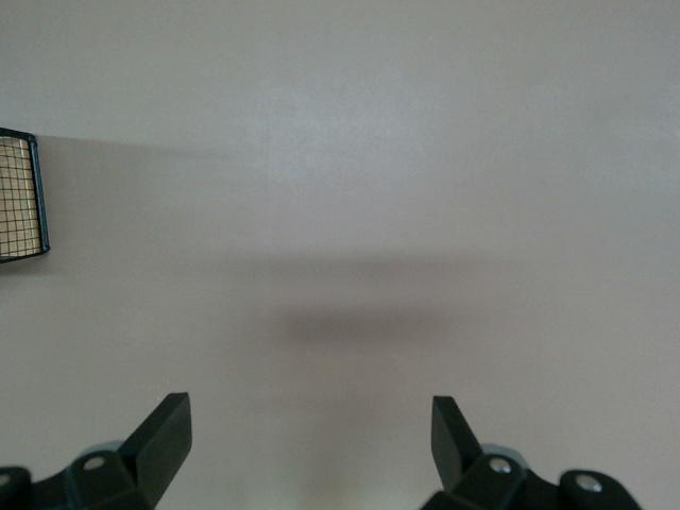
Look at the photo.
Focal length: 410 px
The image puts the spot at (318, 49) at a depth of 20.5 inches.
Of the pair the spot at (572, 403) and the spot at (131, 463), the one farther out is the spot at (572, 403).
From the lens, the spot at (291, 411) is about 23.7 inches away.
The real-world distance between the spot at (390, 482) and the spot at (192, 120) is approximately 23.4 inches.
